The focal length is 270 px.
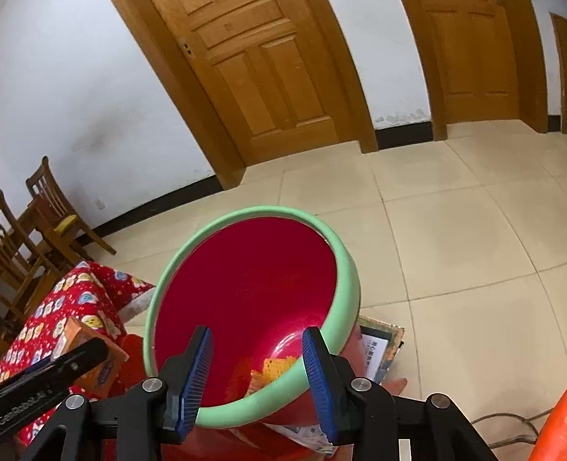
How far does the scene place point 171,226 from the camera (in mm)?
1665

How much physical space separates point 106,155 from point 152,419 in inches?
80.39

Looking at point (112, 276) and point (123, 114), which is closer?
point (112, 276)

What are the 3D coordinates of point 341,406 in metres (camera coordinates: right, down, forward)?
(0.018, 0.050, 0.066)

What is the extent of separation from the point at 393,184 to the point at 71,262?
1808 mm

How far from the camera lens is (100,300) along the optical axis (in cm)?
33.5

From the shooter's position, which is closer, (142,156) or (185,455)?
(185,455)

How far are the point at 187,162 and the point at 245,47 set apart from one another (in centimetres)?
82.1

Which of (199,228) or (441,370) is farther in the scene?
(199,228)

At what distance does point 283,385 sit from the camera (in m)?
0.158

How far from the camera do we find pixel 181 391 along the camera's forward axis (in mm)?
66

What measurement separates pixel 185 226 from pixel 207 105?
779mm

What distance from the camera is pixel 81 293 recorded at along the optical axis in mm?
328

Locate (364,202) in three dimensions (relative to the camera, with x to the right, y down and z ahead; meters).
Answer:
(0.353, -0.126, 1.147)

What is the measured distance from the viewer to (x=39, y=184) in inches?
53.78

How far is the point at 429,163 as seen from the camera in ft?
3.915

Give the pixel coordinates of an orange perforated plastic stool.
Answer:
(563, 441)

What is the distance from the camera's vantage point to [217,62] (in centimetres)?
138.4
